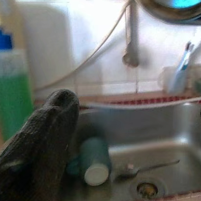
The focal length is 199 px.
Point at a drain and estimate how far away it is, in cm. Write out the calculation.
Pixel: (146, 189)
Opposite edges: (136, 190), (157, 190)
Apparent span = 157 − 136 = 21 px
True span ≈ 5.0 cm
Distance from the camera = focal length × true span ÷ apparent span = 199 × 5.0 ÷ 21 = 47.4 cm
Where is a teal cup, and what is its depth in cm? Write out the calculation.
Pixel: (93, 159)
Opposite edges: (93, 137), (96, 185)
Apparent span = √((96 − 93)² + (185 − 137)²) = 48 px
True span ≈ 11.8 cm
Distance from the camera = focal length × true span ÷ apparent span = 199 × 11.8 ÷ 48 = 48.9 cm
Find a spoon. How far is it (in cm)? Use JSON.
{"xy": [147, 168], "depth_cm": 53.3}
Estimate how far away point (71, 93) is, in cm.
10.0
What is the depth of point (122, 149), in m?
0.58
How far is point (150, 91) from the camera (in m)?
0.64
